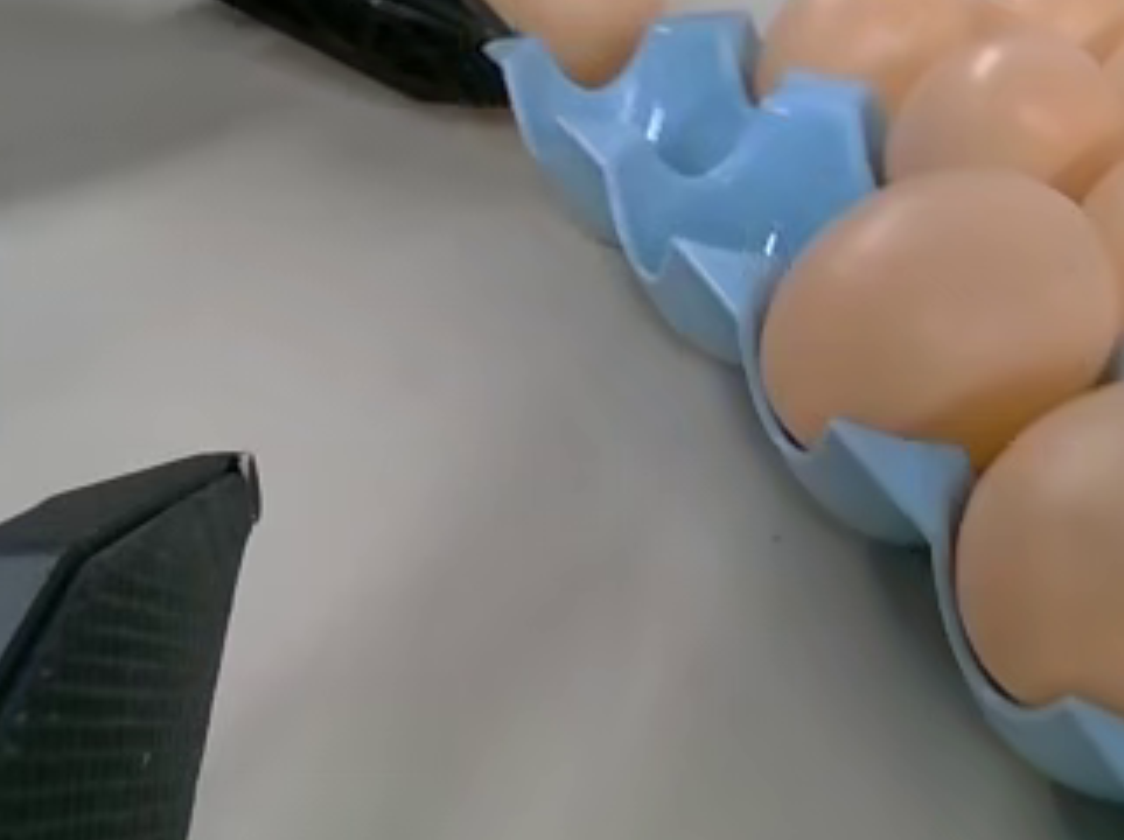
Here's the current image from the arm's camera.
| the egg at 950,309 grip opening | 4.6 cm |
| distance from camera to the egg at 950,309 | 18.2 cm |
